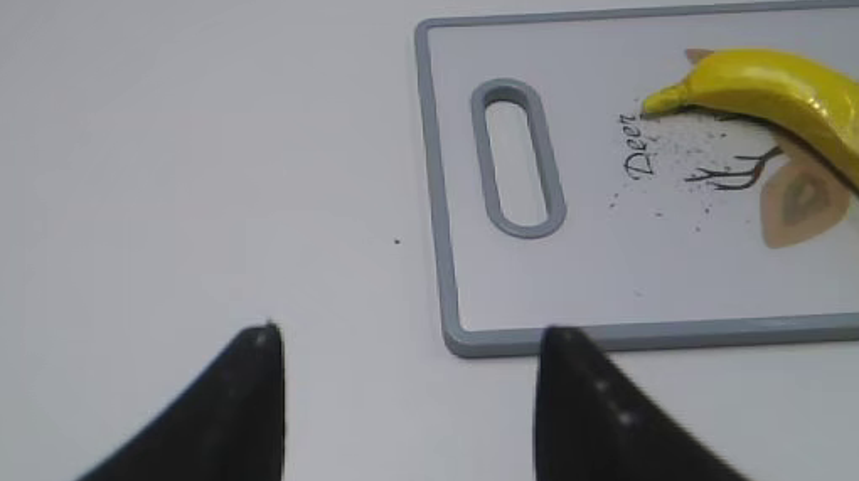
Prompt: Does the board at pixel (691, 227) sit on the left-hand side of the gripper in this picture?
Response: Nope

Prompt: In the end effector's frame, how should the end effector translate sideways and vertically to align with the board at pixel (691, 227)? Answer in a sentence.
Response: Aligning the claw with the board at pixel (691, 227) in the gripper's frame takes 143 mm right and 98 mm down.

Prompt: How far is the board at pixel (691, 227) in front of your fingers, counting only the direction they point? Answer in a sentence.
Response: The approach depth from the fingertips to the board at pixel (691, 227) is about 274 mm.

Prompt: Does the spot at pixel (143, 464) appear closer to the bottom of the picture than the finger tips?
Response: Yep.

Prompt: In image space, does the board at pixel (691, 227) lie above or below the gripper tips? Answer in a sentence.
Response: The board at pixel (691, 227) appears above the gripper tips in the photo.

